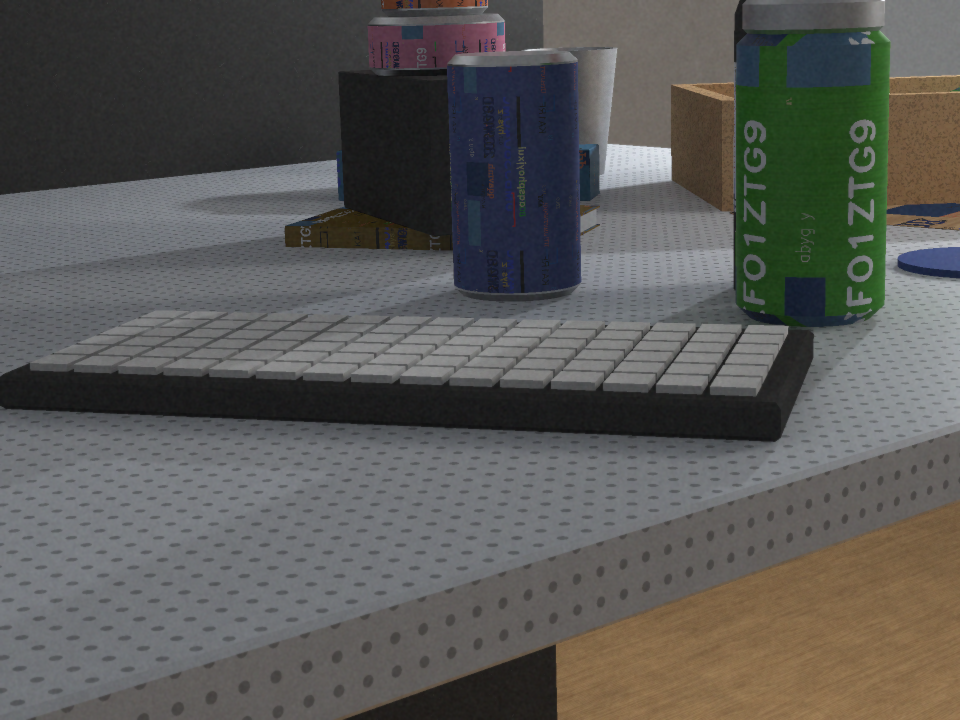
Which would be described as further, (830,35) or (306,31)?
(306,31)

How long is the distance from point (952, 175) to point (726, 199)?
157 mm

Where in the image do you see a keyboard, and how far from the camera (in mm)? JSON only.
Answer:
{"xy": [432, 373], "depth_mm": 632}

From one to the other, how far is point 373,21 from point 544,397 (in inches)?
19.86

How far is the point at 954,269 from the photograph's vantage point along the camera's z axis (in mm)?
897

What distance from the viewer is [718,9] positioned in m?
5.66

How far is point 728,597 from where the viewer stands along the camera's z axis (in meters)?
2.82

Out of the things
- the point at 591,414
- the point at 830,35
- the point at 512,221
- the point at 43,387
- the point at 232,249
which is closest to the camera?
the point at 591,414

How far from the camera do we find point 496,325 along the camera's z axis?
0.72 metres

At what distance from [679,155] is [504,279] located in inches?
19.81

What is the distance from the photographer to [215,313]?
764 millimetres

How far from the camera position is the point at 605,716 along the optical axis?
7.811ft

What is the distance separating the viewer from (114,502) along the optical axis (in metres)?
0.54

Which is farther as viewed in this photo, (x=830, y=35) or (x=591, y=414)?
(x=830, y=35)

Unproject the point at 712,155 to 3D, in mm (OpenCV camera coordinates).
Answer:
(162, -143, 1198)

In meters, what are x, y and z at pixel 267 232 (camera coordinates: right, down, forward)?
(-0.141, -0.085, 1.140)

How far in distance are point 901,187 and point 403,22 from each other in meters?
0.38

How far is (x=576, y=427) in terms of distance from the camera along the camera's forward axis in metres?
0.61
